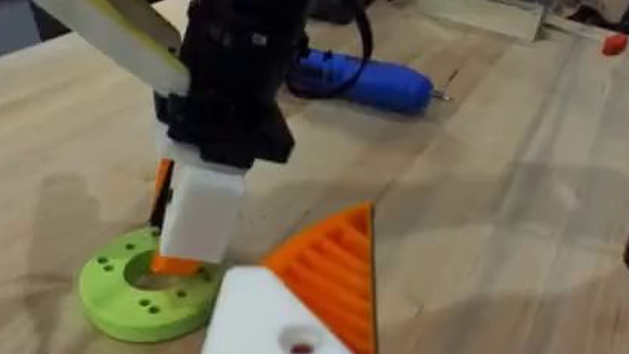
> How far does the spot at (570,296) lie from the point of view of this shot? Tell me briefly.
Estimated at 38.5 centimetres.
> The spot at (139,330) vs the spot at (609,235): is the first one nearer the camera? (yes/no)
Yes
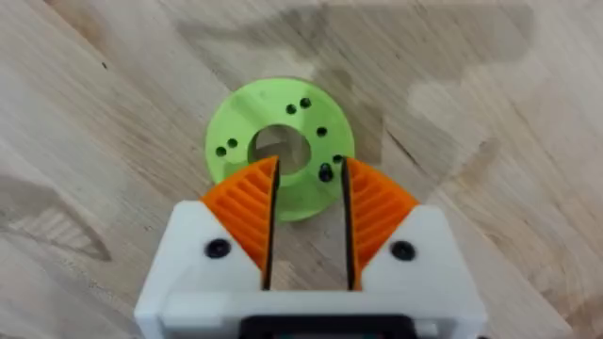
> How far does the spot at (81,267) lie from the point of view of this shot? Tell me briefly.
Estimated at 25.1 centimetres.
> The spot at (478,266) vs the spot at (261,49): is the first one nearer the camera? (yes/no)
No
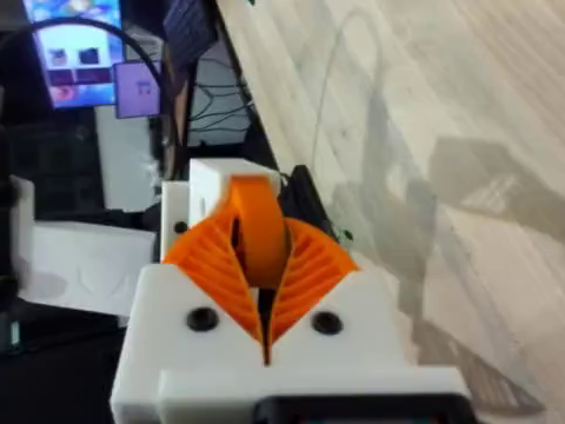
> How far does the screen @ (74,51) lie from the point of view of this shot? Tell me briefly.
Estimated at 202.6 centimetres.
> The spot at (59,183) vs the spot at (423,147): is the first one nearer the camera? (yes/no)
No
